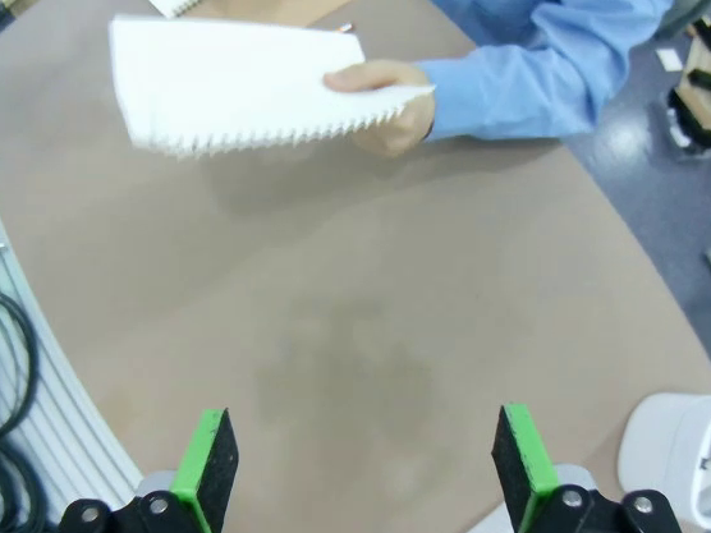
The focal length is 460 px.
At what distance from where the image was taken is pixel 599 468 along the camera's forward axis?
432 millimetres

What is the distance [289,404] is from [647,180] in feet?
5.269

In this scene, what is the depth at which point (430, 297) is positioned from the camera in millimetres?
459

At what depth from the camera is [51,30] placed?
1.654ft

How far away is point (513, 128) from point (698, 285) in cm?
151.4

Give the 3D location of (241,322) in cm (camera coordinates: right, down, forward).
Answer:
(-11.3, 5.5, 44.7)

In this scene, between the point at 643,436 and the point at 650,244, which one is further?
the point at 650,244

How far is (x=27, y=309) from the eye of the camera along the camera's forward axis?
0.573 metres

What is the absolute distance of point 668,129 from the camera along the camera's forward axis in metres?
1.518

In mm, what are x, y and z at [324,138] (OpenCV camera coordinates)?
(-34, -137, 485)

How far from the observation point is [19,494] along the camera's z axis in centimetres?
51.8

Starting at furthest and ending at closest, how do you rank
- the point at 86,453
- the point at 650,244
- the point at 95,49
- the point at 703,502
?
the point at 650,244 > the point at 86,453 > the point at 95,49 > the point at 703,502

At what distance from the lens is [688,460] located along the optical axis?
12.78 inches

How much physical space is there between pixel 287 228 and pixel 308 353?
12.7 cm

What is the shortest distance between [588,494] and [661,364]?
486 millimetres

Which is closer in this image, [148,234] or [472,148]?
[148,234]

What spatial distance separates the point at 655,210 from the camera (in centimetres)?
144.7

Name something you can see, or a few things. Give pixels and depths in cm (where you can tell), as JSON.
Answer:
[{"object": "paper", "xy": [239, 84]}, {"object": "bin", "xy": [698, 462], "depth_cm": 31.3}]
